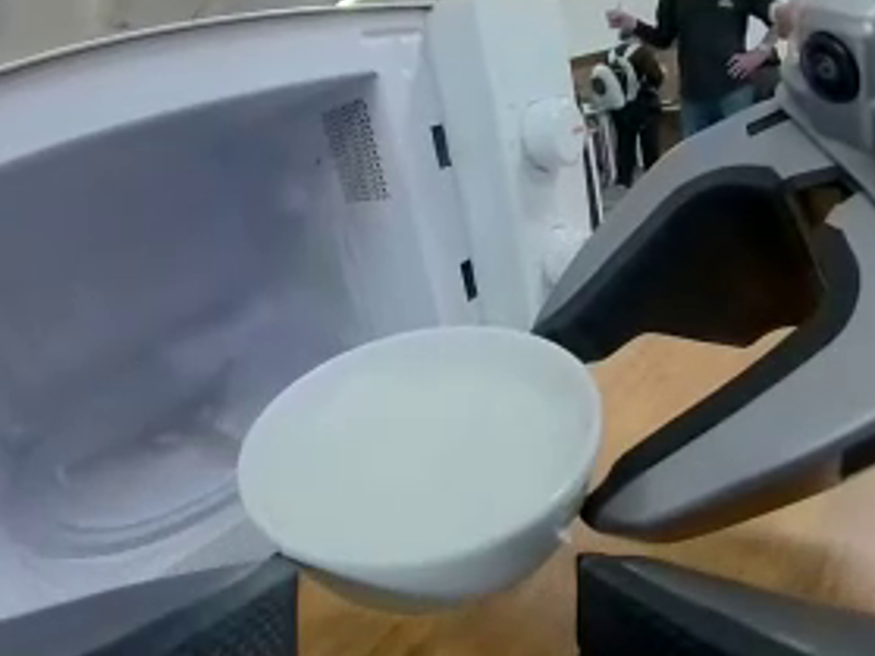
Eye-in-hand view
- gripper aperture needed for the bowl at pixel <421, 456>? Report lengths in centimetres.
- 9cm.
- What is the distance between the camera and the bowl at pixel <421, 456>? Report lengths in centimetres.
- 12cm.
